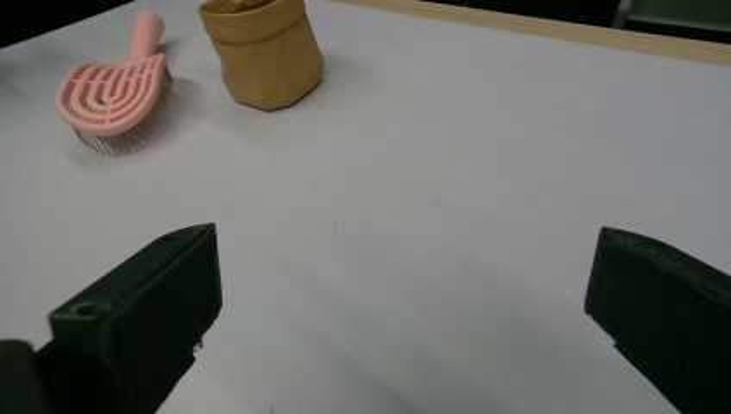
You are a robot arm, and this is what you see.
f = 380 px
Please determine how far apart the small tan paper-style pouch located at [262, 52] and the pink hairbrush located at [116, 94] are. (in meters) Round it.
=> roughly 0.12m
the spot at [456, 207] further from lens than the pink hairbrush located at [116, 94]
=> no
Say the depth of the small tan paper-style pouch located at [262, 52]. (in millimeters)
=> roughly 268mm
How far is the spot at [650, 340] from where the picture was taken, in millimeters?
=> roughly 71mm
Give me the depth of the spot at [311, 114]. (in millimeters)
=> roughly 297mm
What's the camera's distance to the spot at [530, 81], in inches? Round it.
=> roughly 12in
